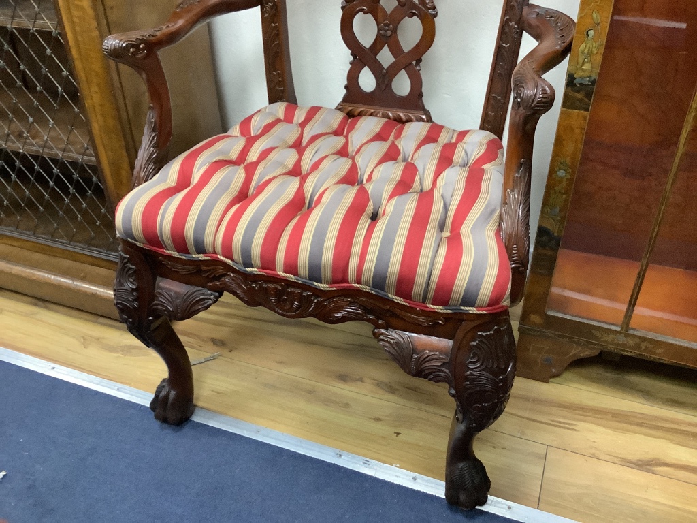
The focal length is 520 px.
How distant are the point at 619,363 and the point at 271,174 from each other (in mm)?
894

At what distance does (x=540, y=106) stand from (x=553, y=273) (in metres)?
0.50

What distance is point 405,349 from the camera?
730mm

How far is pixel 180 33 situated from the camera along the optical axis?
0.86m

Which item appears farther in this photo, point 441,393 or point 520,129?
point 441,393

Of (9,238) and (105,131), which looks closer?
(105,131)

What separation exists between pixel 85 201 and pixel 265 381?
0.71 m

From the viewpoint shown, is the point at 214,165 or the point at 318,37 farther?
the point at 318,37

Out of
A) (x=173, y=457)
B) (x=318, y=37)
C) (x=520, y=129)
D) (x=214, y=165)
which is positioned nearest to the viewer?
(x=520, y=129)

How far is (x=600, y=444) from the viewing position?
1000mm

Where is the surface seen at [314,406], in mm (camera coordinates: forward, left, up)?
(1074, 71, -299)

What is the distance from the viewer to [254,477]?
94 cm

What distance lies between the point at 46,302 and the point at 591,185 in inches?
51.9

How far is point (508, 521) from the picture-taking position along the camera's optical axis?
34.0 inches

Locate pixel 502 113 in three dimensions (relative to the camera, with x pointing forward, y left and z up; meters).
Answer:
(1.02, -0.30, 0.29)

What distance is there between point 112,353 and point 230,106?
0.75 m

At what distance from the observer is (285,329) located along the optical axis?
50.6 inches

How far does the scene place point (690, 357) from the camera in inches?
39.4

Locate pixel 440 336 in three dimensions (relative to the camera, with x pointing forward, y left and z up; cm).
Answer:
(72, -13, -10)

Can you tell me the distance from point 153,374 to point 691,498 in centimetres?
106

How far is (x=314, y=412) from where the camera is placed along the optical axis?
3.48 feet

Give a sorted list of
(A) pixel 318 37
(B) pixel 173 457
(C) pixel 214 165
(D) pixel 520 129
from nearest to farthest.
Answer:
1. (D) pixel 520 129
2. (C) pixel 214 165
3. (B) pixel 173 457
4. (A) pixel 318 37

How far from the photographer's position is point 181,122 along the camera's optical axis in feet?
4.15
